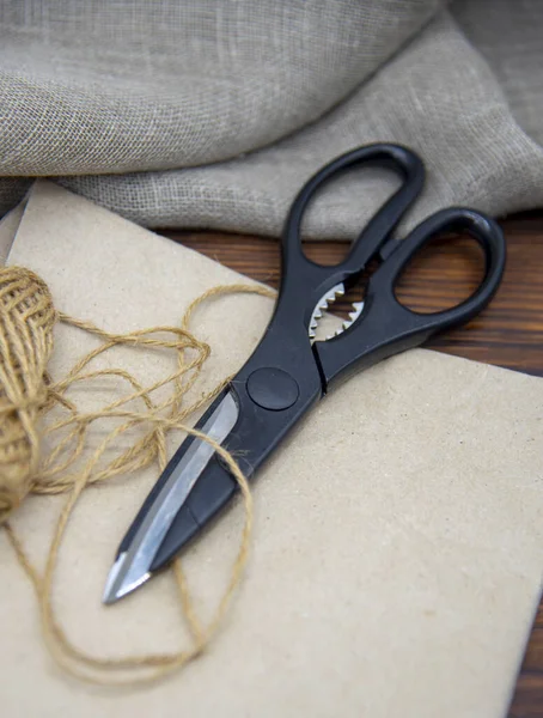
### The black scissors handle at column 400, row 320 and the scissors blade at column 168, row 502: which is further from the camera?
the black scissors handle

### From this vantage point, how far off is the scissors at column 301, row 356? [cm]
41.2 centimetres

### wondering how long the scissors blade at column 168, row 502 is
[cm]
8.1 centimetres

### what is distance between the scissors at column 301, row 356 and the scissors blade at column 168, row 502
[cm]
7.9 centimetres

